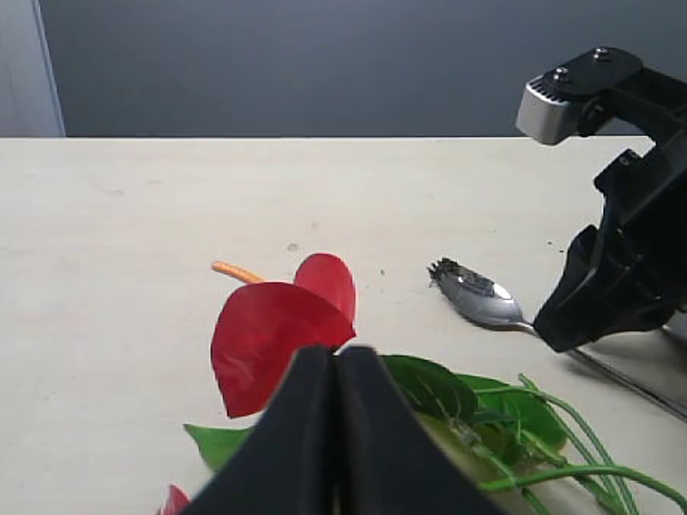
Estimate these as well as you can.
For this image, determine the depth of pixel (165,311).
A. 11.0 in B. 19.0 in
B
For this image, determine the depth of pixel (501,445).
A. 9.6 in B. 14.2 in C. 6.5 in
B
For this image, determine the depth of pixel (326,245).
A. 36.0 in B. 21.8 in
B
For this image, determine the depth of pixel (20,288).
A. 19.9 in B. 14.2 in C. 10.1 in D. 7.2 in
A
